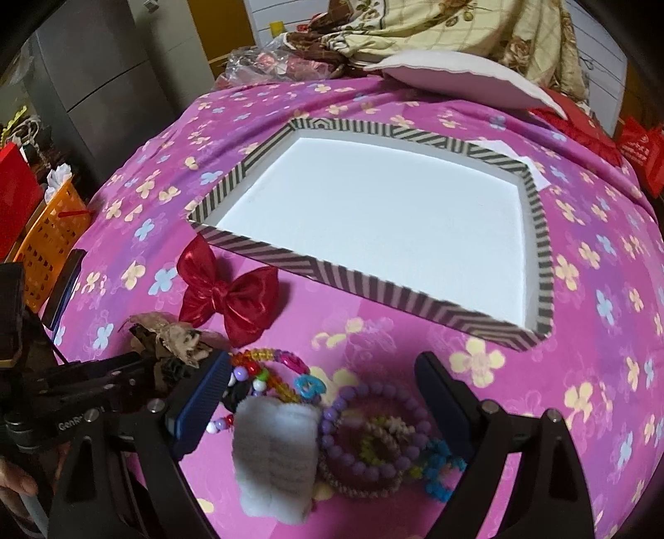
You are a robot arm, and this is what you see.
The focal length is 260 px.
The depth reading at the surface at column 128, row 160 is 525 mm.
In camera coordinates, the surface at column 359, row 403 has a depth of 156 mm.
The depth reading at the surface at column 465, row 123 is 337 mm.
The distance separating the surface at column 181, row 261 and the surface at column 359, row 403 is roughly 192 mm.
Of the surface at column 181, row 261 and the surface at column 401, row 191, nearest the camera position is the surface at column 181, row 261.
